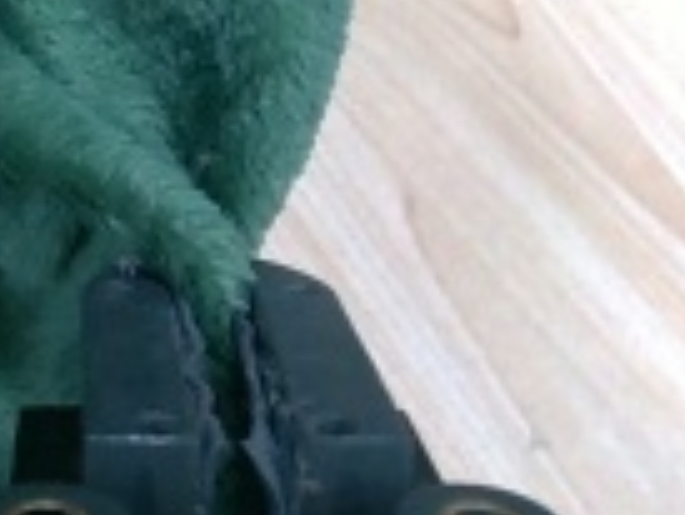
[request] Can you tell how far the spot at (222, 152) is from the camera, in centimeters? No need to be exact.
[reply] 9
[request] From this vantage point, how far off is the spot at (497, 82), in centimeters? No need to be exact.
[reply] 26
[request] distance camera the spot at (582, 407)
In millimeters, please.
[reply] 239
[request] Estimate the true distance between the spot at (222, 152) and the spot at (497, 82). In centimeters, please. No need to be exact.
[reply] 18
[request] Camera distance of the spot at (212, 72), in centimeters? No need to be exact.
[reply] 9
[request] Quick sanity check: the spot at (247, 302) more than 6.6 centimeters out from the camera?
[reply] Yes.
